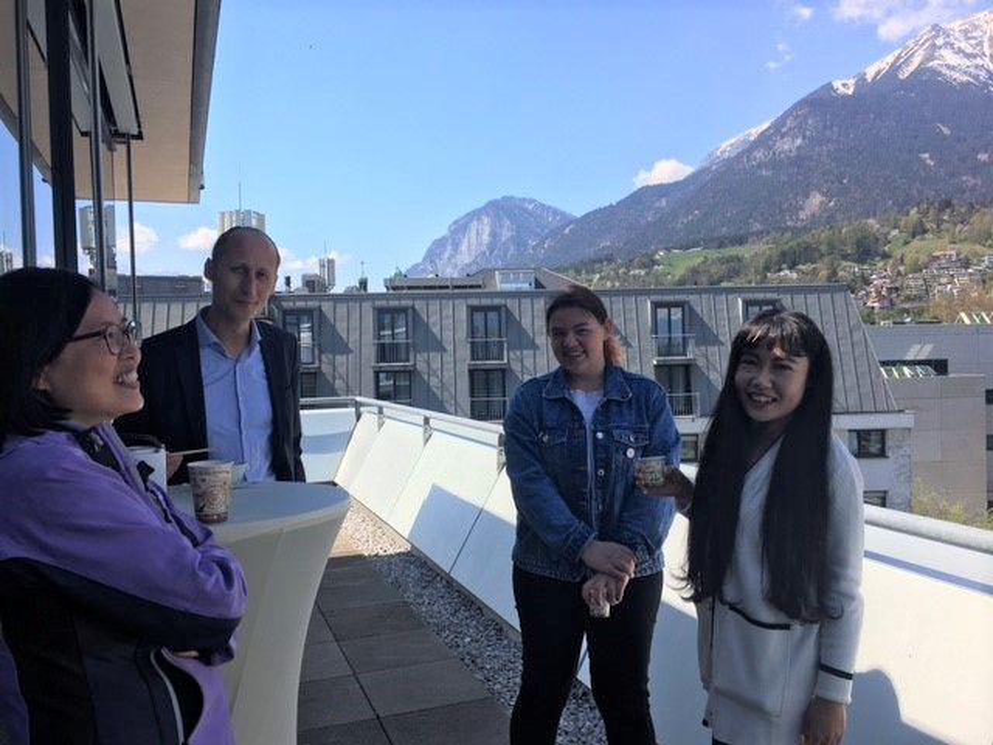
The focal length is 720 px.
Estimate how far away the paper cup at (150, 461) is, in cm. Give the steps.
Endpoints: (160, 447), (161, 487)
Physical size: about 9.0 cm
Apparent size = sqrt((161 - 160)^2 + (487 - 447)^2) = 40 px
Distance = focal length * physical size / apparent size = 720 * 9.0 / 40 = 162.0 cm
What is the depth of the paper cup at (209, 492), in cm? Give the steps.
Endpoints: (209, 460), (209, 524)
Physical size: about 15.3 cm
Apparent size = 524 - 460 = 64 px
Distance = focal length * physical size / apparent size = 720 * 15.3 / 64 = 172.1 cm
